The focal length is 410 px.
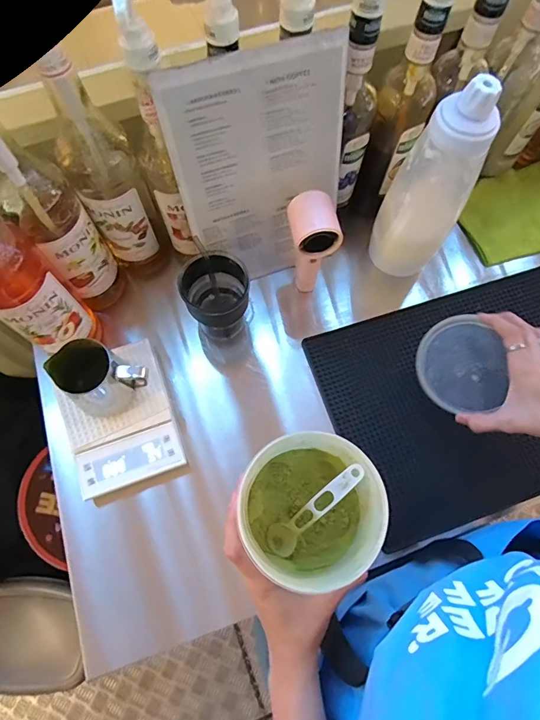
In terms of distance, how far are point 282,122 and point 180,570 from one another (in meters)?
1.145

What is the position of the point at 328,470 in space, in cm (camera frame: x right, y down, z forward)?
(6.6, 12.4, 46.0)

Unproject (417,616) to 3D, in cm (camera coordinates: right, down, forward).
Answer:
(10.7, 18.7, 30.0)

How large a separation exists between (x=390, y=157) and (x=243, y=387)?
2.540 feet

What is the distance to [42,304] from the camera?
1.502ft

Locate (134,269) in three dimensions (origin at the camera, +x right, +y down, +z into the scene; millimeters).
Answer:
(-209, -139, 636)

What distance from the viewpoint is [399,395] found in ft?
2.024

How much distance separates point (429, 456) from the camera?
0.614m

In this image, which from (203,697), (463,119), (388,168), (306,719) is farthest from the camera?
(203,697)

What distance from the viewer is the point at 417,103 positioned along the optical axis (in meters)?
0.501

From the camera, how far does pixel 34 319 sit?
1.521ft

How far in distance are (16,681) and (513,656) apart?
1045 millimetres

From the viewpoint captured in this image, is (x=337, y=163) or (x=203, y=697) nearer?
(x=337, y=163)

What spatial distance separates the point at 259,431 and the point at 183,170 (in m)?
0.872

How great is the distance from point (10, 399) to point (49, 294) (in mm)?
690

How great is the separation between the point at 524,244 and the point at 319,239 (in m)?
0.379

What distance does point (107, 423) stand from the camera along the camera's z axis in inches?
20.77

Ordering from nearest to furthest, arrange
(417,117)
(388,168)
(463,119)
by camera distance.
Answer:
(463,119), (417,117), (388,168)

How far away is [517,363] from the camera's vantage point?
0.459 m

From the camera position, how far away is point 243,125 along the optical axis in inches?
17.35

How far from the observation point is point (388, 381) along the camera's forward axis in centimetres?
61.5

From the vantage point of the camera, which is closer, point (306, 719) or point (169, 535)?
point (306, 719)

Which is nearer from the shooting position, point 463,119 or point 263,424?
point 463,119
